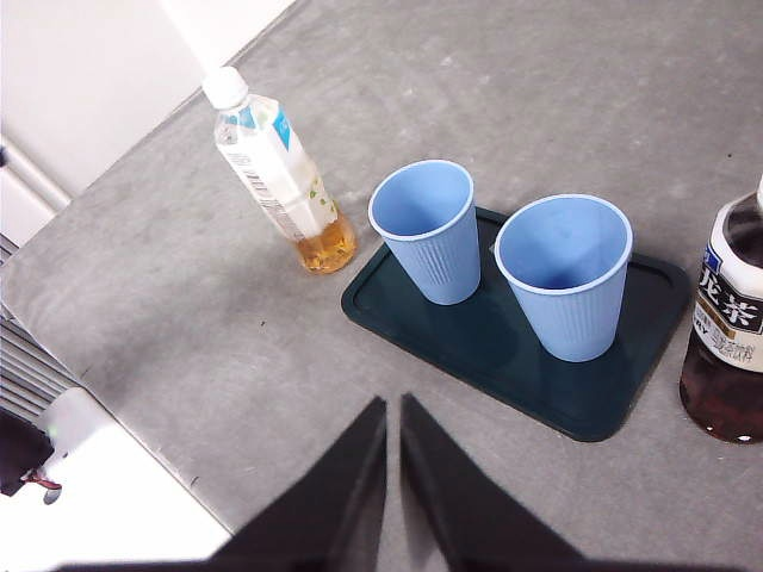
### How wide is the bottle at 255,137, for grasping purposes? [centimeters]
5.9 centimeters

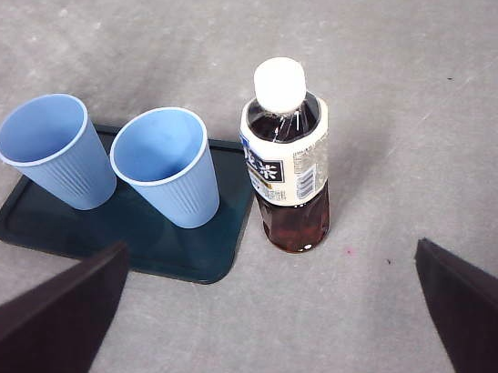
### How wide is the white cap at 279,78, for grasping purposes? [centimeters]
3.0 centimeters

